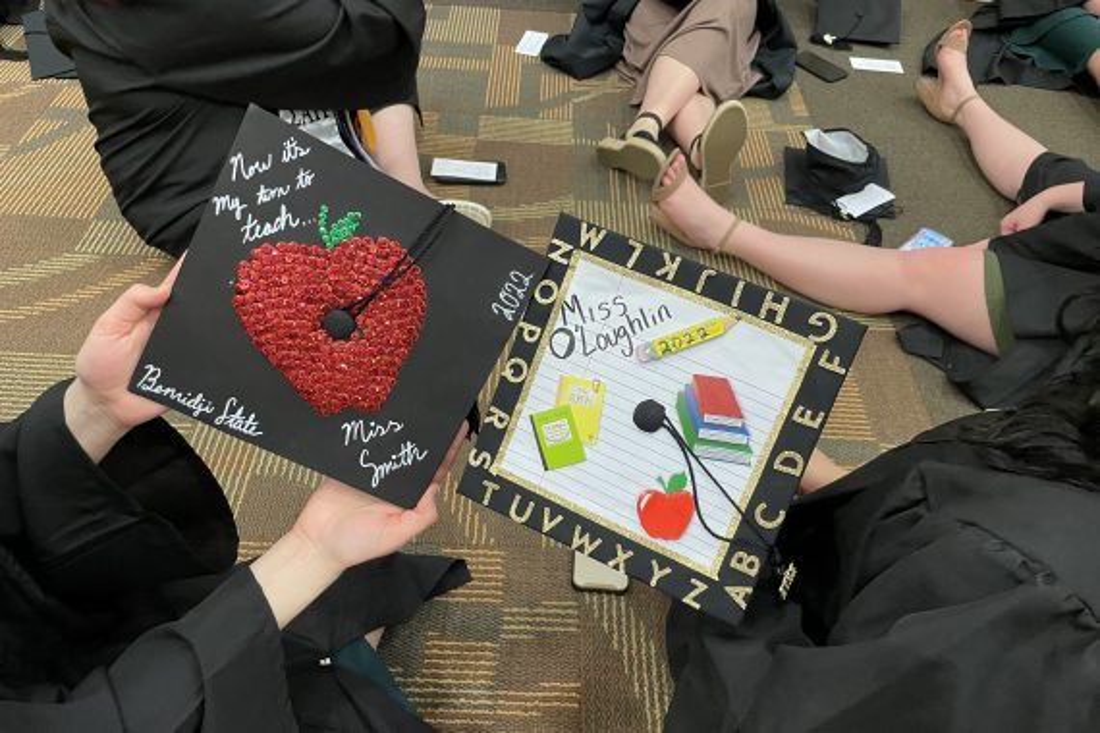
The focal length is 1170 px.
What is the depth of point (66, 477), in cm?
112.5
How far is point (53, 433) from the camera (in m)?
1.121
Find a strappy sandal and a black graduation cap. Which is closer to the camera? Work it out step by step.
Strappy sandal: at (936, 85), depth ≈ 245.8 cm
Black graduation cap: at (334, 315), depth ≈ 106.2 cm
Compare the depths: 106.2 < 245.8
Answer: black graduation cap
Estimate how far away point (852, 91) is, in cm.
256.2
